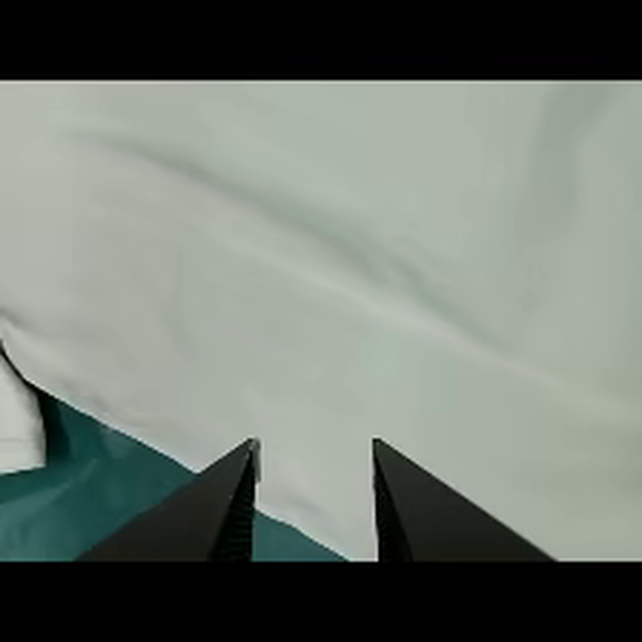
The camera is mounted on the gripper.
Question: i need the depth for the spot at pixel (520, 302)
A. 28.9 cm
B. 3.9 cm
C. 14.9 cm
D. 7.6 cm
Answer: A. 28.9 cm

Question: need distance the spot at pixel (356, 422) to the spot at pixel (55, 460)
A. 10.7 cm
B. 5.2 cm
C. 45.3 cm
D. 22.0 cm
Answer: D. 22.0 cm

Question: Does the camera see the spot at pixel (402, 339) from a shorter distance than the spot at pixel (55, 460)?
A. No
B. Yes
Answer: B. Yes

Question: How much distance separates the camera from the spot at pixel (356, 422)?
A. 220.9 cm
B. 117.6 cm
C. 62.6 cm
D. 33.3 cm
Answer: D. 33.3 cm

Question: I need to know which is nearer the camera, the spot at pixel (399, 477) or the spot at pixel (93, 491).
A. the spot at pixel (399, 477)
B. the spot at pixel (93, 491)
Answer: A. the spot at pixel (399, 477)

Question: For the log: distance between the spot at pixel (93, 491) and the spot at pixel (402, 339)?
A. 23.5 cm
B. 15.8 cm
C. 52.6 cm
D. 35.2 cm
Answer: A. 23.5 cm

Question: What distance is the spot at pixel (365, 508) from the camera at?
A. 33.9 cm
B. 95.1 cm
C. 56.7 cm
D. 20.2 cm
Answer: A. 33.9 cm

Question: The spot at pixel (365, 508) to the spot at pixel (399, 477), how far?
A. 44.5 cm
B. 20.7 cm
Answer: B. 20.7 cm

